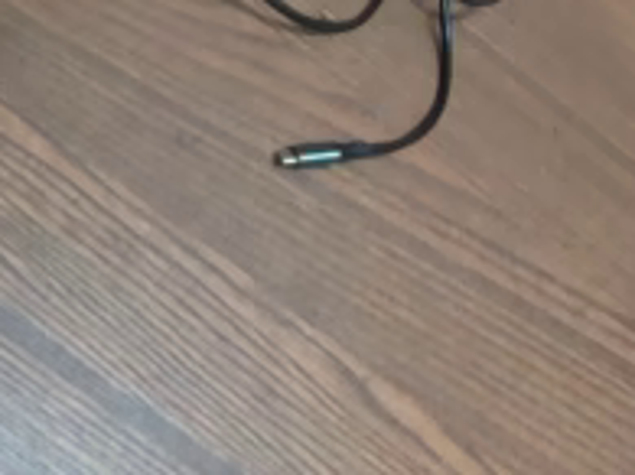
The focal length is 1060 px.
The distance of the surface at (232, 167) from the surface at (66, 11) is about 3.8 inches.
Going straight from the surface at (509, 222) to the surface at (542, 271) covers 1.1 inches.
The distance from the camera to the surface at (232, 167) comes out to 17.7 inches.
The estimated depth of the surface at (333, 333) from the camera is 17.7 inches.
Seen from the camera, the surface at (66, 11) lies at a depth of 16.9 inches.
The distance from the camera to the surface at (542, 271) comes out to 21.0 inches.
